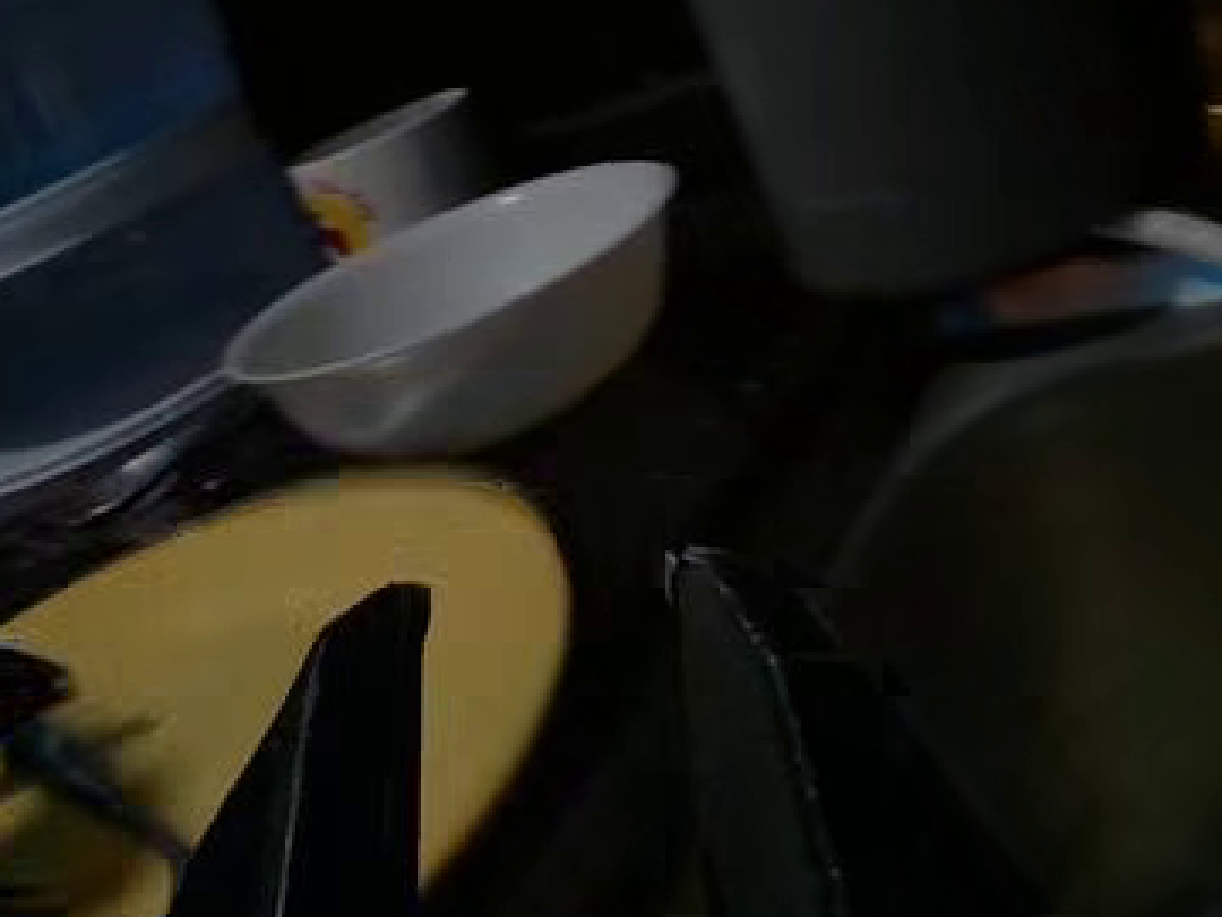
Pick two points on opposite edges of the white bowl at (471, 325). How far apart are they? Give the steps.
Physical size ≈ 12.6 cm
Edges: (284, 411), (664, 238)
Apparent size = √((664 - 284)² + (411 - 238)²) = 418 px
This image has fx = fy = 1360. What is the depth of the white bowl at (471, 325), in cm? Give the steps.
Distance from the camera = focal length · physical size / apparent size = 1360 · 12.6 / 418 = 41.0 cm
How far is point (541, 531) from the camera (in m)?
0.301
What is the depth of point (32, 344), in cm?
58.0
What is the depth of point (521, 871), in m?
0.244
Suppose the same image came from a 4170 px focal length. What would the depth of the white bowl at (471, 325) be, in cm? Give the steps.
Distance from the camera = focal length · physical size / apparent size = 4170 · 12.6 / 418 = 125.7 cm
